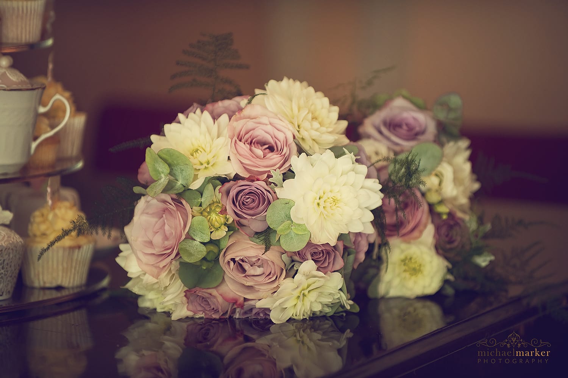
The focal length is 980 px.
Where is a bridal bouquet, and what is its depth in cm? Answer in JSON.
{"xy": [253, 210], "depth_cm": 87.5}
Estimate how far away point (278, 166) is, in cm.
87.9
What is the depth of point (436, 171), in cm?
100.4
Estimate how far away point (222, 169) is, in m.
0.882
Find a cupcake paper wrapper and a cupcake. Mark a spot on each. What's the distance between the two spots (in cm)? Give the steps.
Cupcake paper wrapper: pixel (56, 266), depth ≈ 100.0 cm
Cupcake: pixel (61, 254), depth ≈ 99.8 cm
Offset across the image ≈ 1.4 cm
Depth offset = 100.0 − 99.8 = 0.2 cm
Distance = √(offset across the image² + depth offset²) = √(1.4² + 0.2²) = 1.4 cm
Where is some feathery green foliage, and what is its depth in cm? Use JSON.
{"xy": [103, 214], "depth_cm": 92.3}
